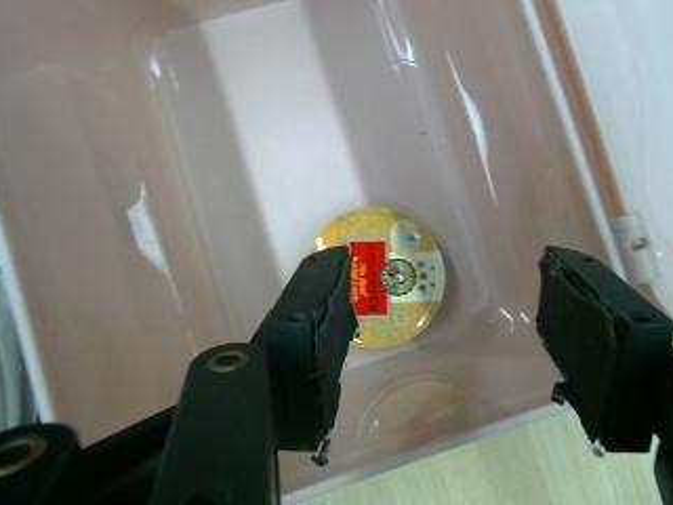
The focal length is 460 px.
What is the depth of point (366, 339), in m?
0.22
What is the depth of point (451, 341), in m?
0.25
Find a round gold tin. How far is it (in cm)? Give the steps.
Pixel: (398, 270)
Endpoints: (360, 212), (415, 335)
Apparent size = sqrt((415 - 360)^2 + (335 - 212)^2) = 135 px
Physical size: about 6.6 cm
Depth = focal length * physical size / apparent size = 460 * 6.6 / 135 = 22.5 cm
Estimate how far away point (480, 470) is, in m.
0.25
